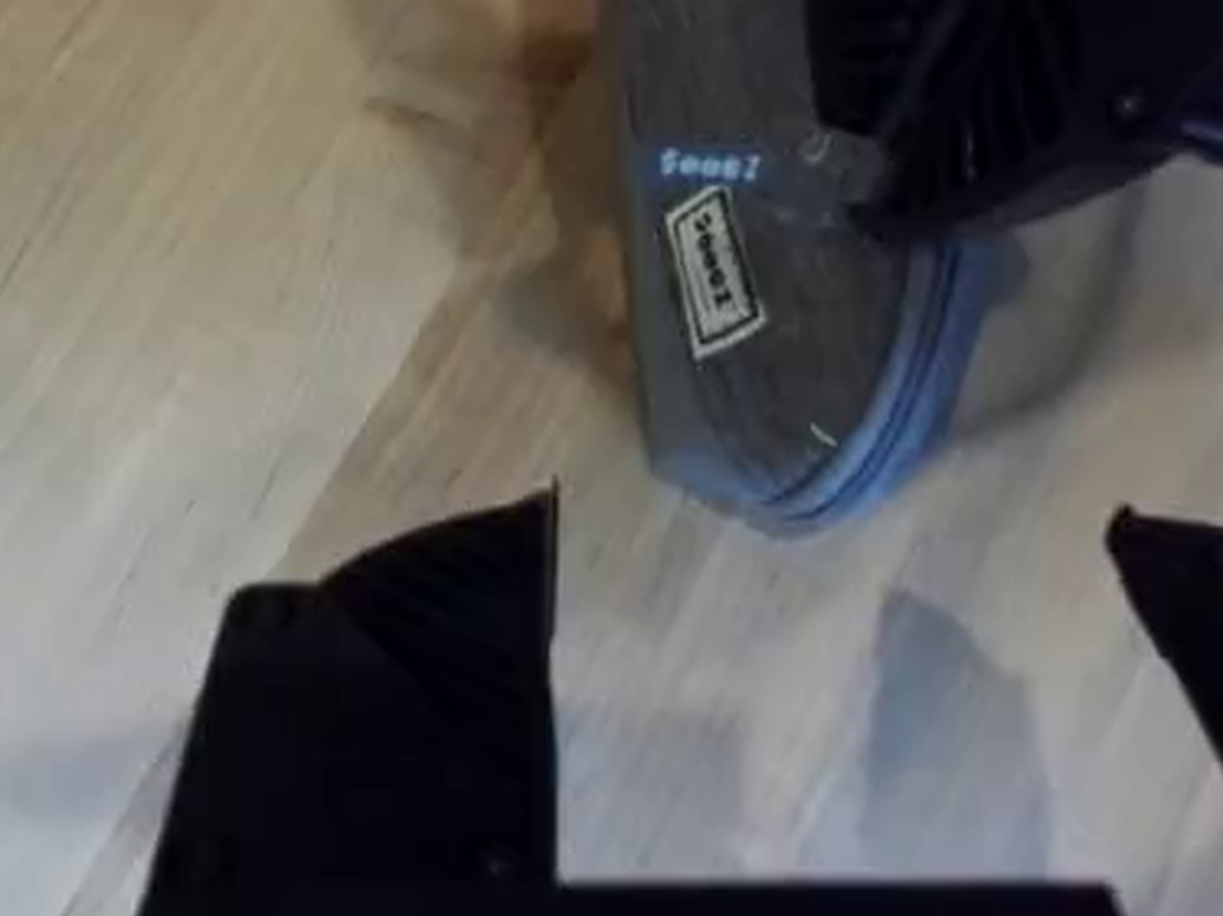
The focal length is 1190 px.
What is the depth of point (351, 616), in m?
0.143
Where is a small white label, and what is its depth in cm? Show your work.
Pixel: (724, 312)
Opposite edges: (699, 193), (730, 343)
Apparent size = √((730 - 699)² + (343 - 193)²) = 153 px
Actual size ≈ 3.5 cm
Depth = focal length · actual size / apparent size = 1190 · 3.5 / 153 = 27.2 cm
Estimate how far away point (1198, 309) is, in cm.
33.4
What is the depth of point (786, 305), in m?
0.251
